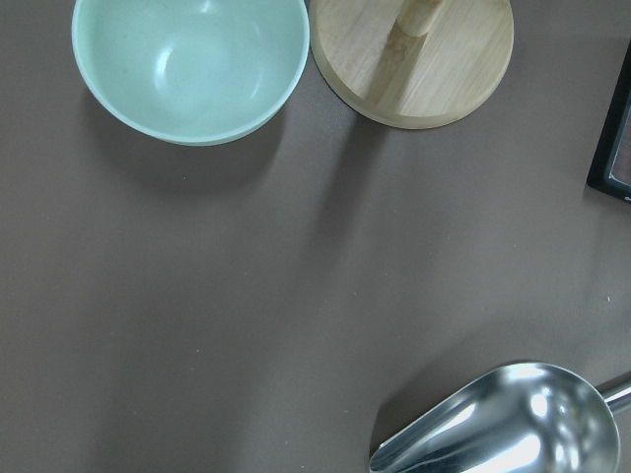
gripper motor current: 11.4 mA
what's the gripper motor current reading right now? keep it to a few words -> it's 11.4 mA
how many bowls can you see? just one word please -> one
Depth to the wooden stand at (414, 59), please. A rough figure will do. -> It's about 322 millimetres away.
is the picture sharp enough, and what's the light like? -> it's fairly clear, with bright light making soft shadows and shiny highlights.
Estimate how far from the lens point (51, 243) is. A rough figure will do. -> It's about 298 millimetres away.
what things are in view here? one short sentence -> there's a pale green bowl, a round wooden base with a post, a shiny metal scoop and part of a black-edged object on a grey-brown surface.
